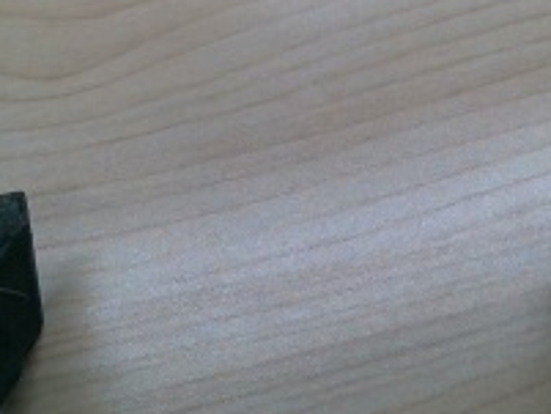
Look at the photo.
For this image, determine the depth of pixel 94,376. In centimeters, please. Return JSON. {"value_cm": 9}
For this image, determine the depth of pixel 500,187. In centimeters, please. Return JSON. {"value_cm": 11}
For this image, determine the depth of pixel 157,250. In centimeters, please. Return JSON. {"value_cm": 10}
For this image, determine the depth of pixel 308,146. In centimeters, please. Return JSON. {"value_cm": 11}
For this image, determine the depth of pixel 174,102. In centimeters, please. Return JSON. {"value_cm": 11}
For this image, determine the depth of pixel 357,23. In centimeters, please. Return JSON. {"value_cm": 12}
